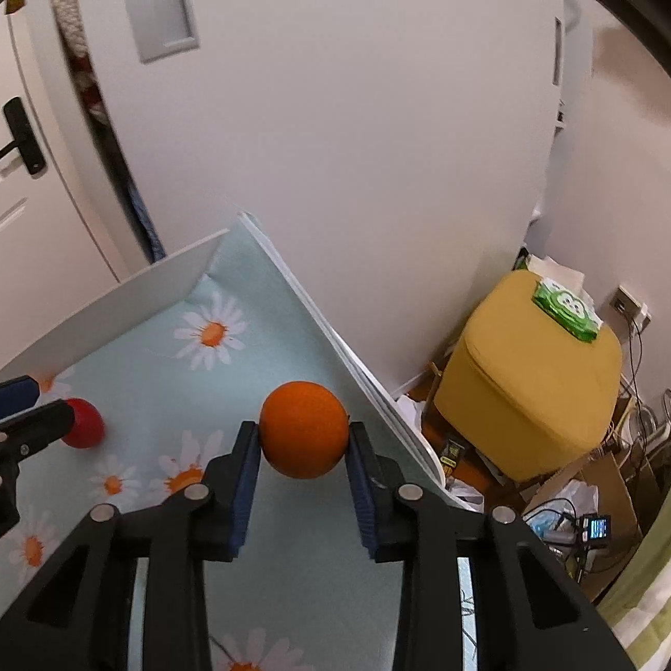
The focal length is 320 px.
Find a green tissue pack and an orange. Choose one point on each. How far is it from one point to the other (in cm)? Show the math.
Green tissue pack: at (552, 297), depth ≈ 54.9 cm
Orange: at (303, 423), depth ≈ 10.5 cm
Gap across the image ≈ 59.9 cm
Depth gap = 54.9 - 10.5 = 44.4 cm
Straight-line distance = sqrt(gap across the image^2 + depth gap^2) = sqrt(59.9^2 + 44.4^2) = 74.6 cm
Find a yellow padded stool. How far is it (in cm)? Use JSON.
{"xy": [532, 395], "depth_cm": 46.9}
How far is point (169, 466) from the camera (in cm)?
15.1
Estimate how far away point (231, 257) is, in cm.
18.8
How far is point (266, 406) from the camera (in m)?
0.12
